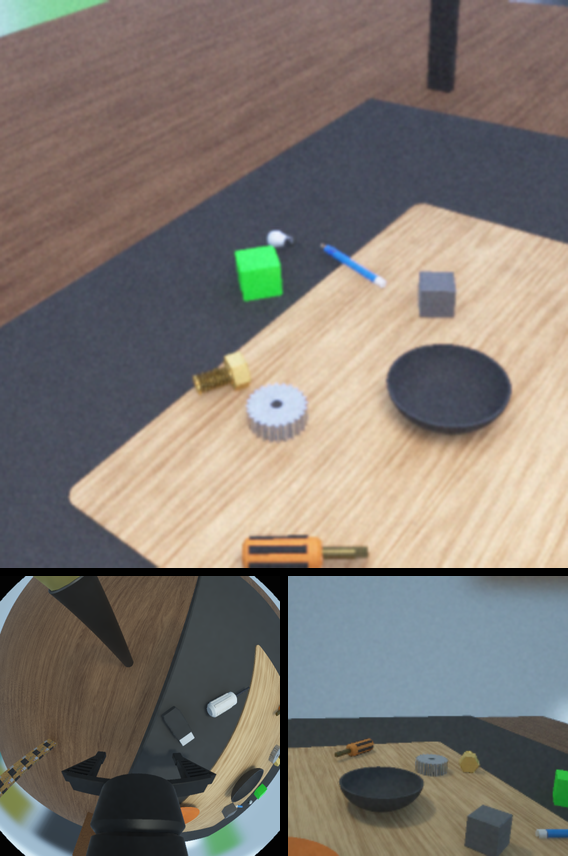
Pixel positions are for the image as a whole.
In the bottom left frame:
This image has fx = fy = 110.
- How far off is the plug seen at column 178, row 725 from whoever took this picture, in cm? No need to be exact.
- Depth: 12cm.
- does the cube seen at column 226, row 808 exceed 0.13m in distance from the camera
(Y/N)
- Y
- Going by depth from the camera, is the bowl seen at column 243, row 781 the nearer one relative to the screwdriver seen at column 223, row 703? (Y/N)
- N
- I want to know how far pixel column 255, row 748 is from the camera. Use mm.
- Estimated at 142mm.
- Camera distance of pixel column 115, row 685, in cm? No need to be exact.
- Approximately 99cm.
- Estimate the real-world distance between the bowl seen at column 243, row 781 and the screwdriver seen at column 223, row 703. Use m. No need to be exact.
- Just about 0.20m.
